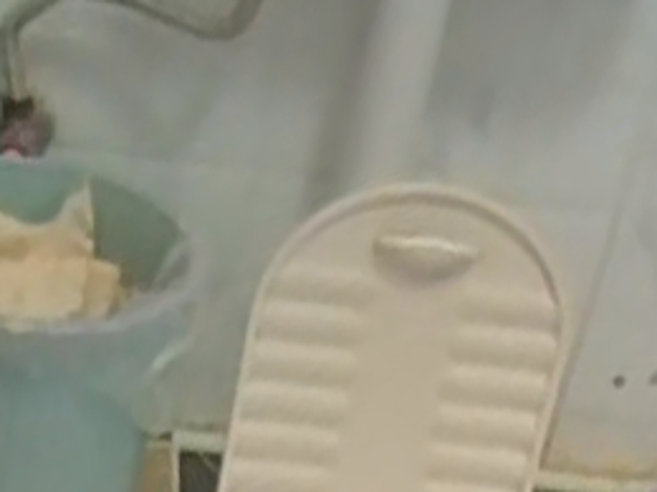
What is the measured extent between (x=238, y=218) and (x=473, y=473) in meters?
0.29

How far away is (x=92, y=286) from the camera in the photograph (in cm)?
113.6

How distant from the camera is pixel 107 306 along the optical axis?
1097 mm

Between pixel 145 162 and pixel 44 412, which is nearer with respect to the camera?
pixel 44 412

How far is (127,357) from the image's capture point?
102.6 centimetres

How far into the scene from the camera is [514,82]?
1217 mm

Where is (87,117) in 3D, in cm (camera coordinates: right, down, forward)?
(-19.3, -10.3, 123.0)

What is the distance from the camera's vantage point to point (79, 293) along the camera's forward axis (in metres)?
1.15

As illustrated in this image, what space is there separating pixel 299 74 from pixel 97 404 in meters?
0.32

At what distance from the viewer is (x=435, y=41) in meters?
1.17

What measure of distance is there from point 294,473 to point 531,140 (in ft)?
1.18

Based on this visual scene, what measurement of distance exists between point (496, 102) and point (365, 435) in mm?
316

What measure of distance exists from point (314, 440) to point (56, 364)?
0.18 meters

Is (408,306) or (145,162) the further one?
(145,162)

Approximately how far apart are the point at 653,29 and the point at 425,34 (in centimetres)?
18.4

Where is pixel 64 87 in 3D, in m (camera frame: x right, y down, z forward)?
(-0.207, -0.126, 1.207)

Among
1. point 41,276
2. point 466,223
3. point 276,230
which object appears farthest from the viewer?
point 276,230

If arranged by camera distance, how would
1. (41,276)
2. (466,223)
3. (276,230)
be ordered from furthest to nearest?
(276,230) > (41,276) > (466,223)

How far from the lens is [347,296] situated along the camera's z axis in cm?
101.2

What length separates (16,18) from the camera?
113.8 cm

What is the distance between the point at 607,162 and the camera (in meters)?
1.27

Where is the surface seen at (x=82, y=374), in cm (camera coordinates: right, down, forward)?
(-16.3, 8.6, 102.1)

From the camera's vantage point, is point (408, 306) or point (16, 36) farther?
point (16, 36)
